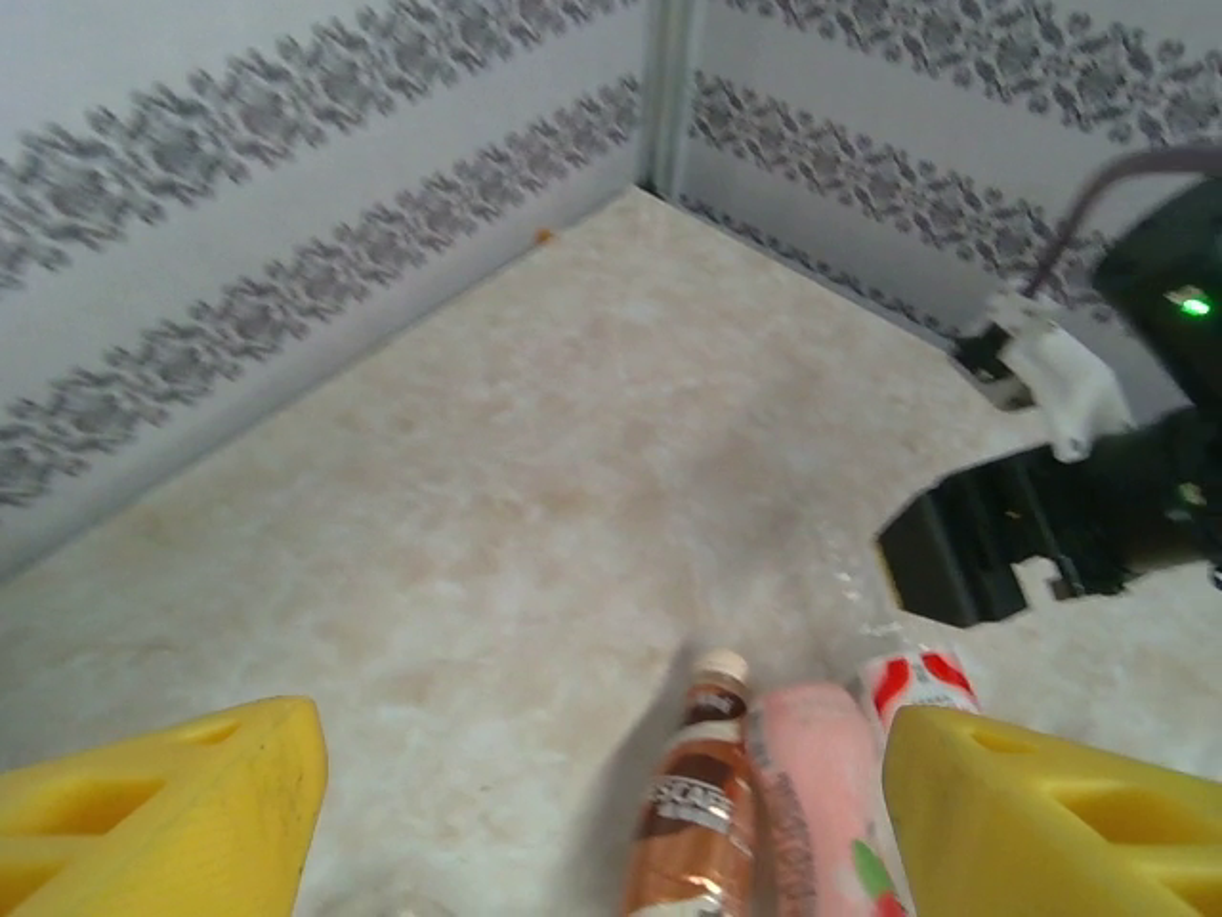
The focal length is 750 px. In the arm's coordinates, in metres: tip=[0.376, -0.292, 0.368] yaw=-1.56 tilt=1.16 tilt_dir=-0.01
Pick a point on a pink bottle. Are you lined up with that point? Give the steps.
Pink bottle: at (812, 746)
Where the gripper would land, going straight down: below the picture
Offset right in the picture: about 0.114 m
Offset up in the picture: about 0.098 m
Picture right, in the arm's axes = (cos(yaw), sin(yaw)) = (cos(-1.56), sin(-1.56)) = (0.011, -1.000)
Picture up, in the arm's axes = (-sin(yaw), cos(yaw)) = (1.000, 0.011)
Move = offset right * picture right + offset up * picture up = 0.114 * (0.011, -1.000) + 0.098 * (1.000, 0.011) = (0.099, -0.113) m
New position = tip + move = (0.376, -0.292) + (0.099, -0.113) = (0.475, -0.405) m
Length of the move = sqrt(0.099^2 + (-0.113)^2) = 0.150 m
Lined up (within 0.02 m)? 0.150 >= 0.02, so no
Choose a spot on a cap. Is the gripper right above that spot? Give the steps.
Cap: at (718, 660)
Where the gripper would land, going straight down: below the picture
Offset right in the picture: about 0.079 m
Offset up in the picture: about 0.160 m
Picture right, in the arm's axes = (cos(yaw), sin(yaw)) = (cos(-1.56), sin(-1.56)) = (0.011, -1.000)
Picture up, in the arm's axes = (-sin(yaw), cos(yaw)) = (1.000, 0.011)
Move = offset right * picture right + offset up * picture up = 0.079 * (0.011, -1.000) + 0.160 * (1.000, 0.011) = (0.161, -0.077) m
New position = tip + move = (0.376, -0.292) + (0.161, -0.077) = (0.537, -0.369) m
Length of the move = sqrt(0.161^2 + (-0.077)^2) = 0.178 m
Lined up (within 0.02 m)? 0.178 >= 0.02, so no
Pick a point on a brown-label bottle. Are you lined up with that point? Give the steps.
Brown-label bottle: at (694, 851)
Where the gripper would land, going straight down: below the picture
Offset right in the picture: about 0.053 m
Offset up in the picture: about 0.052 m
Picture right, in the arm's axes = (cos(yaw), sin(yaw)) = (cos(-1.56), sin(-1.56)) = (0.011, -1.000)
Picture up, in the arm's axes = (-sin(yaw), cos(yaw)) = (1.000, 0.011)
Move = offset right * picture right + offset up * picture up = 0.053 * (0.011, -1.000) + 0.052 * (1.000, 0.011) = (0.053, -0.052) m
New position = tip + move = (0.376, -0.292) + (0.053, -0.052) = (0.429, -0.344) m
Length of the move = sqrt(0.053^2 + (-0.052)^2) = 0.074 m
Lined up (within 0.02 m)? 0.074 >= 0.02, so no
